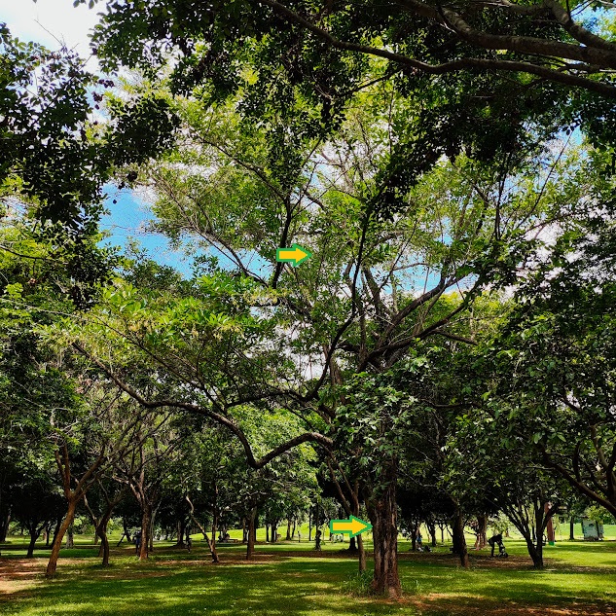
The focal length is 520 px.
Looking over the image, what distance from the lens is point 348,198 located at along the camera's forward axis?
10125mm

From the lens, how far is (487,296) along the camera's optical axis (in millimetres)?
13305

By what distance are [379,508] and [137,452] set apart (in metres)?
15.8

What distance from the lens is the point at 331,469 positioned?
14.9 meters

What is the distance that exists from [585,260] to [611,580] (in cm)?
1504

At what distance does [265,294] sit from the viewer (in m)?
10.3

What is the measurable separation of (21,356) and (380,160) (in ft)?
32.2

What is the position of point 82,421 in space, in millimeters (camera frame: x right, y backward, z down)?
(-7042, -16109, 3551)

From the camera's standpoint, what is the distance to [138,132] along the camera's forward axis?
6.52 metres

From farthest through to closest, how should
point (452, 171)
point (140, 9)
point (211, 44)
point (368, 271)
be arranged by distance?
point (368, 271) > point (452, 171) > point (211, 44) > point (140, 9)

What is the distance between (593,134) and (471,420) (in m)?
4.16

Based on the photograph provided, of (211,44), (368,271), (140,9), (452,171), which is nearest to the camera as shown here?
(140,9)

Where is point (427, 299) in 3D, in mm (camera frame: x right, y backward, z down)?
(2893, -12484, -212)

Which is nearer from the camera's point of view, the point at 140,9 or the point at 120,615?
the point at 140,9

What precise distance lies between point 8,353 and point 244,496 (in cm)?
1677

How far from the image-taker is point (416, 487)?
22.7m

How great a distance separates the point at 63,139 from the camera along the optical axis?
20.2 feet

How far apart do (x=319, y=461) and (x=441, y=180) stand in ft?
57.7

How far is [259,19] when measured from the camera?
5867 millimetres

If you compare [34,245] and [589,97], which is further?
[34,245]

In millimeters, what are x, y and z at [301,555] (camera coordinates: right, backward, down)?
(-435, -33000, 15793)

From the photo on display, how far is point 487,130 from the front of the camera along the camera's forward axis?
6.73 metres

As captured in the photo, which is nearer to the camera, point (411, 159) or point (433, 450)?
point (411, 159)
